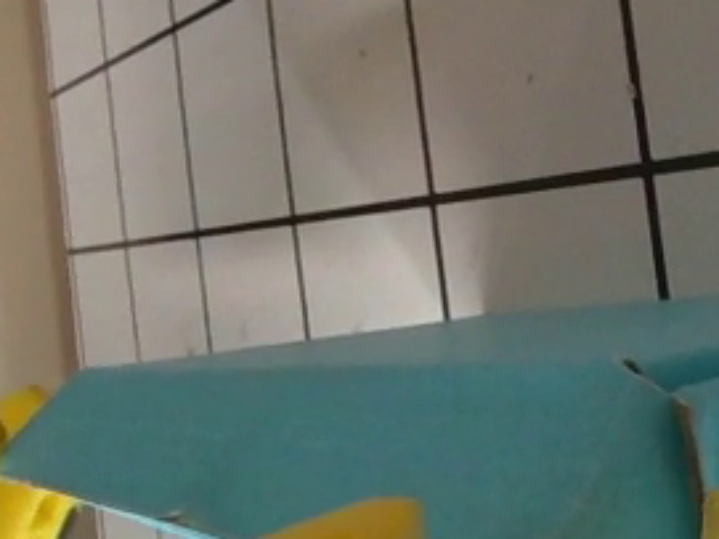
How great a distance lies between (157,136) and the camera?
1.823 ft

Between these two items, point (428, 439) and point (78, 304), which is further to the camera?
point (78, 304)

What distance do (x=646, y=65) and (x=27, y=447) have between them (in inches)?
6.75

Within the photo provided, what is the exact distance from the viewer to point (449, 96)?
1.107ft

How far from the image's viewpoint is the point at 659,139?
0.262 meters

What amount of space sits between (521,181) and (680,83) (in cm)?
7.0

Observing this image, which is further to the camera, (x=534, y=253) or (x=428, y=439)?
(x=534, y=253)

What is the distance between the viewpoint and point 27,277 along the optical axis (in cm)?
78.4

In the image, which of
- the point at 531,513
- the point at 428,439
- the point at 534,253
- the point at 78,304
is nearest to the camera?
the point at 531,513

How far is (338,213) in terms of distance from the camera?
1.338ft

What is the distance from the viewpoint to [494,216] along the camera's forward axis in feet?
1.067

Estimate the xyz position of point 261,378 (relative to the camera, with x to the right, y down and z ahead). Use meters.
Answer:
(-0.015, 0.017, 0.178)

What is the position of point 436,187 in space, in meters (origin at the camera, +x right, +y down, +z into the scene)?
(0.026, -0.028, 0.350)

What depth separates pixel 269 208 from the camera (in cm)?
45.7

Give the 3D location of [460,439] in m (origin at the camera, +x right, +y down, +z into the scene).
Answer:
(0.012, 0.020, 0.124)

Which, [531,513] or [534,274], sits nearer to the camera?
[531,513]

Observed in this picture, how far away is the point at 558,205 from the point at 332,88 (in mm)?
131

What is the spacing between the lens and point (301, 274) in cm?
44.2

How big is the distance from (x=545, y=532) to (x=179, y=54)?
44.8cm

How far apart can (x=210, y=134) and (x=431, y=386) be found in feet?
1.243

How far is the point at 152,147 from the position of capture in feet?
1.841

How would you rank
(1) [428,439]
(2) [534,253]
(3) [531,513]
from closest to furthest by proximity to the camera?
(3) [531,513], (1) [428,439], (2) [534,253]

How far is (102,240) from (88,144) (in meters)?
0.058
